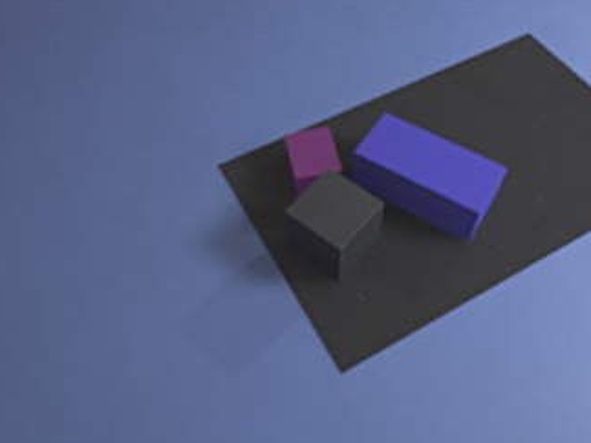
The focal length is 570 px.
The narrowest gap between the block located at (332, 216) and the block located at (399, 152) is 3.0 cm.
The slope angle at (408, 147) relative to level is 0 degrees.
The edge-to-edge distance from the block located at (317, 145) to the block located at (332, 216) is 1.2 cm.
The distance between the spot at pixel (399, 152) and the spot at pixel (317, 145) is 6.9 cm.
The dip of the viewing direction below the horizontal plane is 57 degrees.
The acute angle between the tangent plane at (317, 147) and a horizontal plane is 0 degrees.
